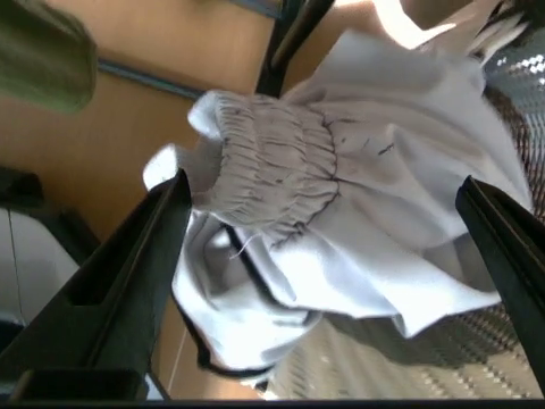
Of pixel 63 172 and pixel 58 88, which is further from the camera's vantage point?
pixel 63 172

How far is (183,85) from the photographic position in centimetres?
55.5

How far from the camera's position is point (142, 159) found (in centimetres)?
55.0

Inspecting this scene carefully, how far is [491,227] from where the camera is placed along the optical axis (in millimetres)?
121

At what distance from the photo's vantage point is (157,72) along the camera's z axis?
54.2cm

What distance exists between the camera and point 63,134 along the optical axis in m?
0.517

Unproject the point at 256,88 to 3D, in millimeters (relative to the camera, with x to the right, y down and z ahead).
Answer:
(-24, -183, 585)

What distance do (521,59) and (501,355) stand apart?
36.7 cm

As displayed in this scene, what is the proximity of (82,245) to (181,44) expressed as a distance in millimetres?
325

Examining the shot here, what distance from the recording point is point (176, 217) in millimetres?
137

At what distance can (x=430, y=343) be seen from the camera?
0.417 meters

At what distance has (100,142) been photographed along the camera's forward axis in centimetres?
52.9

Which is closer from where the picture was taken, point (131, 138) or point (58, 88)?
point (58, 88)

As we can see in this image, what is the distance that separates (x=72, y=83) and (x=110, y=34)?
28.7 cm

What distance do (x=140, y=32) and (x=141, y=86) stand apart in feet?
0.240

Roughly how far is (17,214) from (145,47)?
0.975ft

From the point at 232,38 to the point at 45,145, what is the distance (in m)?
0.301

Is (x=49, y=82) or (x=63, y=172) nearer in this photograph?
(x=49, y=82)

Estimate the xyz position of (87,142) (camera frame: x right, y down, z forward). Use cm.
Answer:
(-25.2, -8.5, 52.5)

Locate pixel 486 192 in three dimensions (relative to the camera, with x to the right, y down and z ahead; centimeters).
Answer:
(7.9, -0.4, 12.9)

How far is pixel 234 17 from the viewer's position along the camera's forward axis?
55.5 cm
